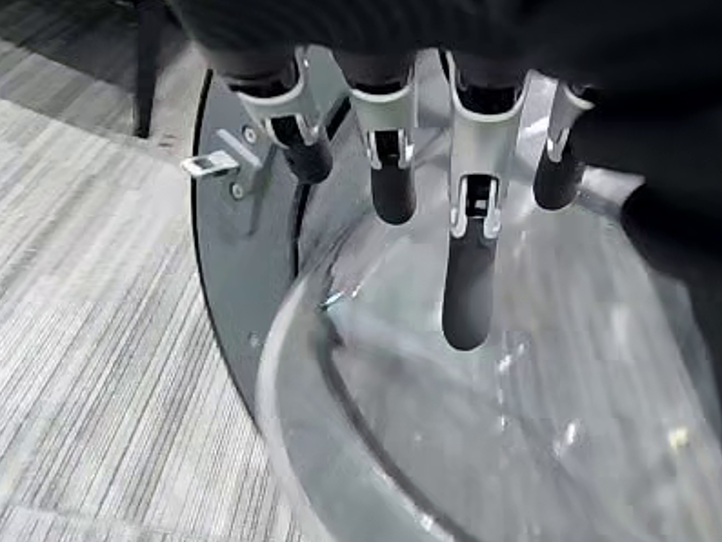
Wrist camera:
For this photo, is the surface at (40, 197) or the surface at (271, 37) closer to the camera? surface at (271, 37)
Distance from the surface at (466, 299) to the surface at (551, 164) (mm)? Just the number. 57
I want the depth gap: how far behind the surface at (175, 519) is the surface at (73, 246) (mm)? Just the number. 177
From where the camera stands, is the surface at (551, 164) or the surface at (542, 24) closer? surface at (542, 24)
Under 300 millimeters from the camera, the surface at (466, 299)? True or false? True.
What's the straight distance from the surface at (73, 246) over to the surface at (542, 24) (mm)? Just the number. 765
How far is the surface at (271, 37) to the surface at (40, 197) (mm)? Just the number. 781
